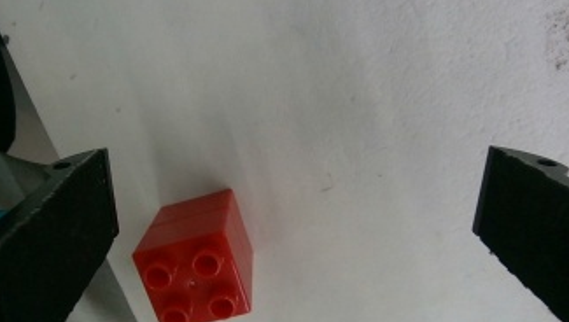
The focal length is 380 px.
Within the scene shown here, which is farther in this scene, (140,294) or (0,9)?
(140,294)

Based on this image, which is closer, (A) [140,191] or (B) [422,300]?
(A) [140,191]

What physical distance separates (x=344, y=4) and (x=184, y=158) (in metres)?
0.083

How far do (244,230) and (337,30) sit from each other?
85 millimetres

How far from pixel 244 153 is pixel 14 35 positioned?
9.5 cm

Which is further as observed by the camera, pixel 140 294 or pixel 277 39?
pixel 140 294

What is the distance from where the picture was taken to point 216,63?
0.139m

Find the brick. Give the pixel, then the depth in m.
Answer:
(196,273), 0.116 m

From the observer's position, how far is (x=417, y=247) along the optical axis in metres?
0.169

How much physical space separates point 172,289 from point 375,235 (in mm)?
87

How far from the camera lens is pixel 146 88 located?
139 millimetres

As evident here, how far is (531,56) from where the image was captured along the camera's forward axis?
0.152 m

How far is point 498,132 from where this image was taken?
15.9 centimetres

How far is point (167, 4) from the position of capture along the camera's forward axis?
0.431 ft

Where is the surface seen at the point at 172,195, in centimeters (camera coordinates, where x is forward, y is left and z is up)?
(15.1, 4.5, -1.4)

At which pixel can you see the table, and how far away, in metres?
[321, 49], 0.142 metres

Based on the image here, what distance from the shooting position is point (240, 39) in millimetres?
138

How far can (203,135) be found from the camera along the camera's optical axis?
14.6 centimetres

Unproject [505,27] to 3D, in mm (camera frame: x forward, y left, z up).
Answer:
(148, -83, 51)
